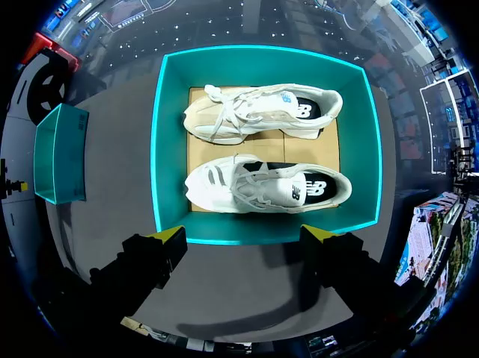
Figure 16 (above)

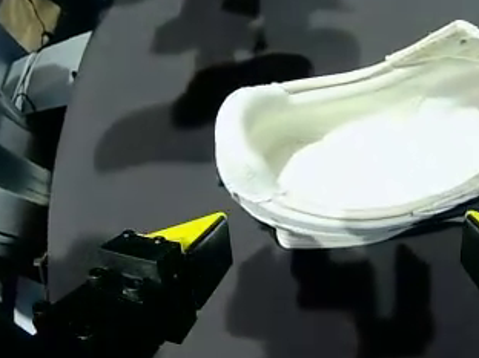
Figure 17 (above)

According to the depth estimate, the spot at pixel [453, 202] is 108mm from the camera.
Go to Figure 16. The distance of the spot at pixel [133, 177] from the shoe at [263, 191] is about 323mm.
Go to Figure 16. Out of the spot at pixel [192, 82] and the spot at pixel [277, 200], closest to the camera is the spot at pixel [277, 200].
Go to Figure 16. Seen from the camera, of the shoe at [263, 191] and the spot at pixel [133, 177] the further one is the spot at pixel [133, 177].
